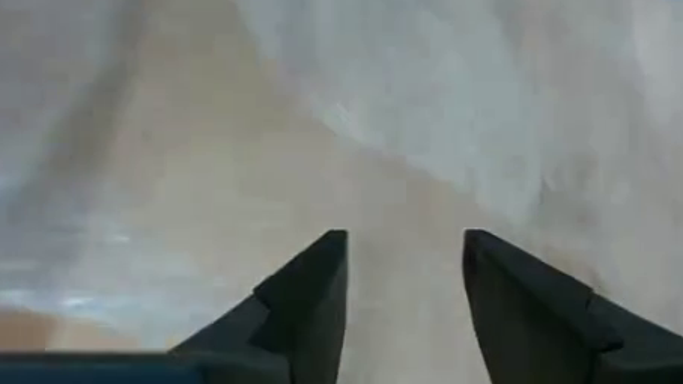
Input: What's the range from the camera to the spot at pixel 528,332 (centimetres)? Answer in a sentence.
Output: By my estimate, the spot at pixel 528,332 is 7.5cm from the camera.
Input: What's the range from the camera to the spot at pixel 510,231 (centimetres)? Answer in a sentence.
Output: By my estimate, the spot at pixel 510,231 is 21.9cm from the camera.
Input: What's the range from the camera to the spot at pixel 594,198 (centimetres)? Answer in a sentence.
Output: By my estimate, the spot at pixel 594,198 is 24.3cm from the camera.
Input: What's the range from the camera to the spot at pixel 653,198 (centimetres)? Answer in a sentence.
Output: By my estimate, the spot at pixel 653,198 is 25.8cm from the camera.
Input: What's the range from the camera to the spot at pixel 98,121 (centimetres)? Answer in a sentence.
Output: By my estimate, the spot at pixel 98,121 is 17.1cm from the camera.
